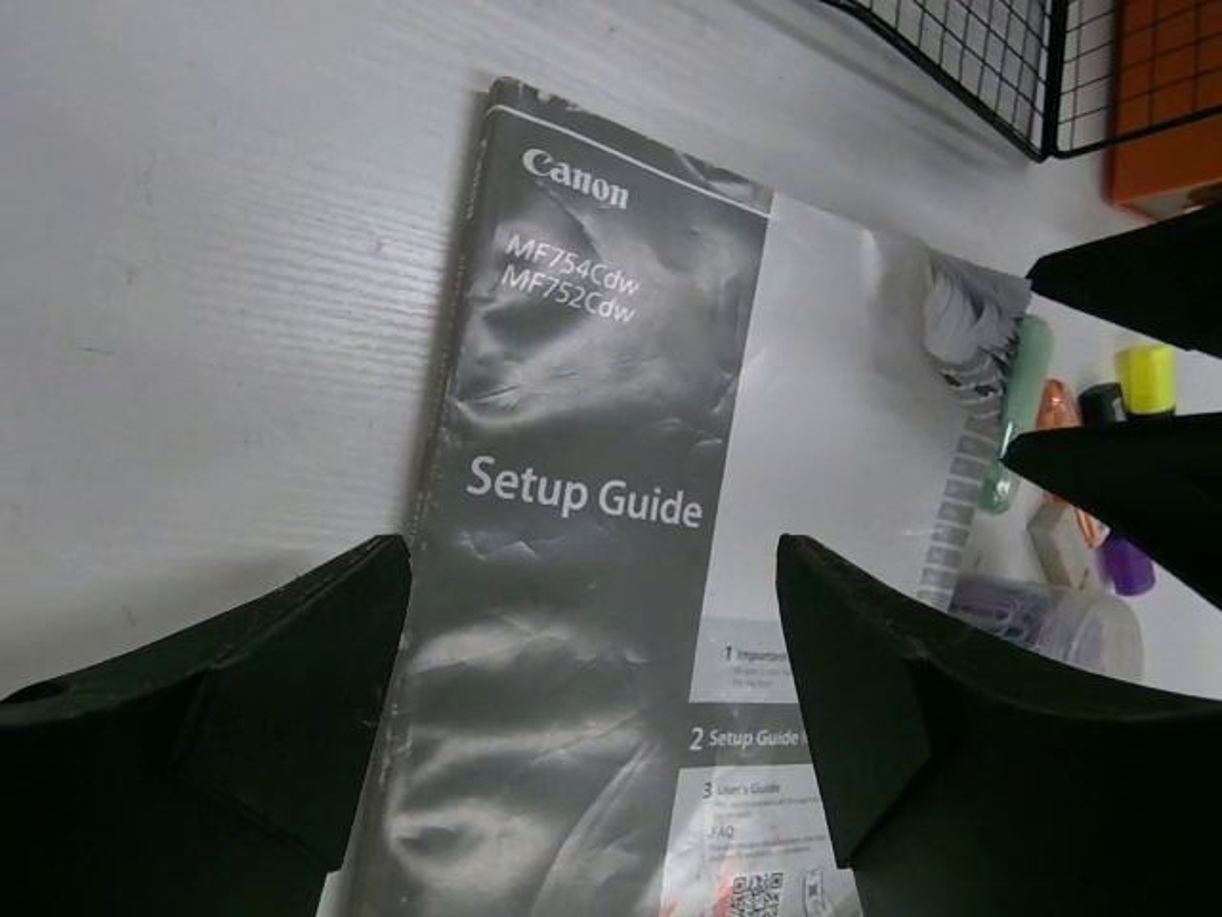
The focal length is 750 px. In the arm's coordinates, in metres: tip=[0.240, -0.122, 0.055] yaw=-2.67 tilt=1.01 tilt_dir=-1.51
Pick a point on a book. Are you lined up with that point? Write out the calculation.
Book: pixel (690, 377)
Spot straight below the gripper: (491, 534)
Gap right in the image ≈ 0.057 m
Gap up in the image ≈ 0.042 m
Image right, in the arm's axes = (cos(yaw), sin(yaw)) = (cos(-2.67), sin(-2.67)) = (-0.891, -0.454)
Image up, in the arm's axes = (-sin(yaw), cos(yaw)) = (0.454, -0.891)
Move = gap right * image right + gap up * image up = 0.057 * (-0.891, -0.454) + 0.042 * (0.454, -0.891) = (-0.032, -0.063) m
Target = tip + move = (0.240, -0.122) + (-0.032, -0.063) = (0.208, -0.185) m
Length of the move = sqrt((-0.032)^2 + (-0.063)^2) = 0.071 m
Lined up (within 0.02 m)? 0.071 >= 0.02, so no
